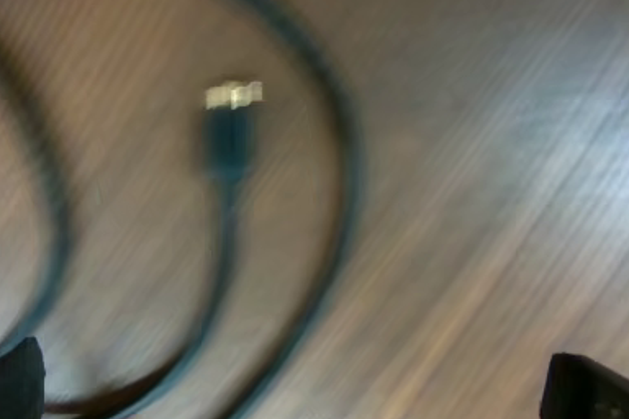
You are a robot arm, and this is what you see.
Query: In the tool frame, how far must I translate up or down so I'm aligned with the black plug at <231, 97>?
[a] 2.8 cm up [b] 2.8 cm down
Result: a
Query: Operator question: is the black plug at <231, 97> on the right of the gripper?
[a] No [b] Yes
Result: a
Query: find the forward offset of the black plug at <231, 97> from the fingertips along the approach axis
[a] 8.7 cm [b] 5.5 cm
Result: a
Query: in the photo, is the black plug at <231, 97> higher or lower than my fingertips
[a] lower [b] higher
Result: b
